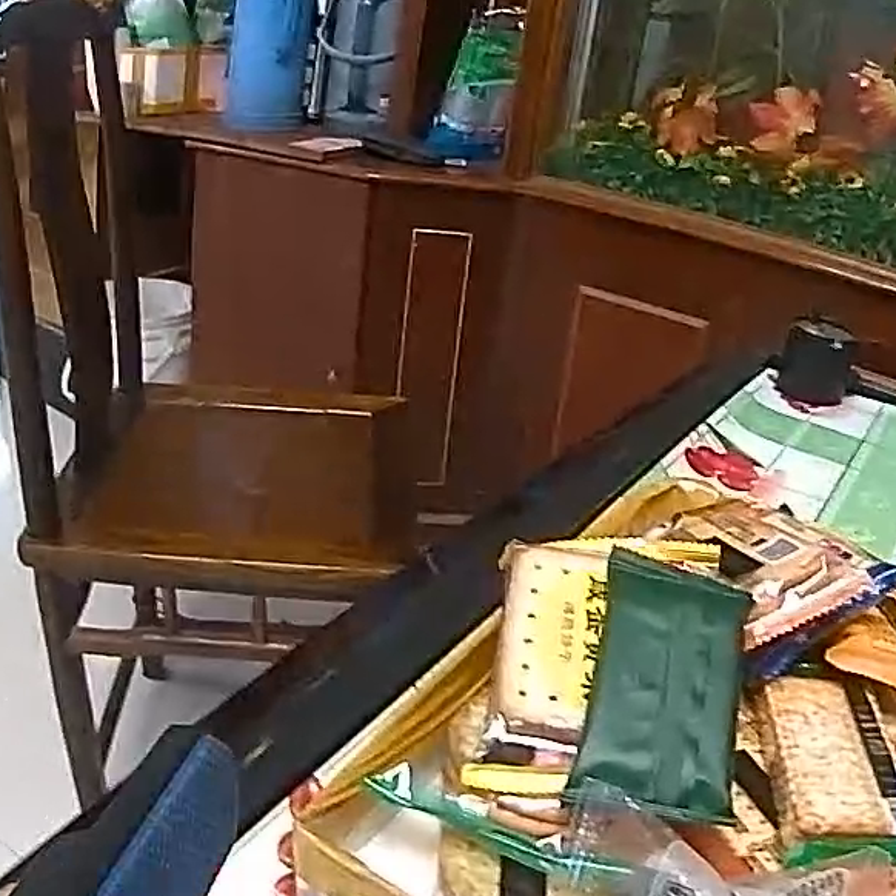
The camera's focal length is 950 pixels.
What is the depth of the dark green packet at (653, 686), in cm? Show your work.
Actual size ~ 4.6 cm
Opposite edges: (593, 676), (738, 700)
Size in pixels = sqrt((738 - 593)**2 + (700 - 676)**2) = 147 px
Depth = focal length * actual size / size in pixels = 950 * 4.6 / 147 = 29.7 cm
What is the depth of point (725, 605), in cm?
31.1
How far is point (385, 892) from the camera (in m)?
0.238
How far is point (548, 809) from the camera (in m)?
0.277
